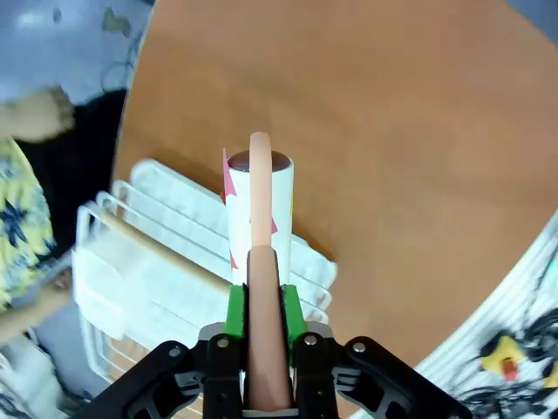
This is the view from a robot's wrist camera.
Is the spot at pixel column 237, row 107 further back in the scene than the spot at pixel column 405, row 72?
Yep.
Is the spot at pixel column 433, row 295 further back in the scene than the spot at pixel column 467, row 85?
Yep.
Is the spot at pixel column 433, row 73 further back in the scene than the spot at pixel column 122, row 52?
Nope.
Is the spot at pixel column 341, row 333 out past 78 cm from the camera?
Nope.
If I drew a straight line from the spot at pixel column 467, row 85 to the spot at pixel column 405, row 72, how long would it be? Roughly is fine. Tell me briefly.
I'd say 7 cm.
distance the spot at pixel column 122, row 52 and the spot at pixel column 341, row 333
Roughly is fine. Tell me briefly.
Estimated: 129 cm.
